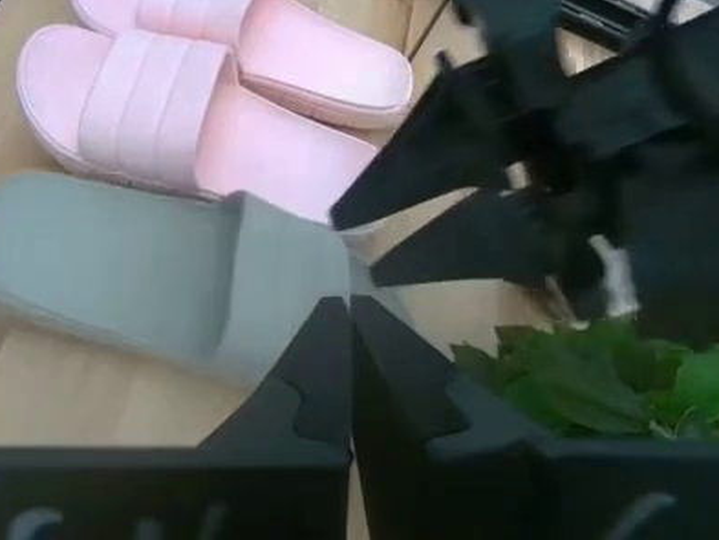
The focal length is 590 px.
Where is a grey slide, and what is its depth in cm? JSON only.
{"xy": [182, 280], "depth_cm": 32.1}
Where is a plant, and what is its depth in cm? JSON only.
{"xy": [597, 381], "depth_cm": 26.3}
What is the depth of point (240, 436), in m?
0.058
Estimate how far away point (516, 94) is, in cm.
19.4
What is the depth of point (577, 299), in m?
0.266
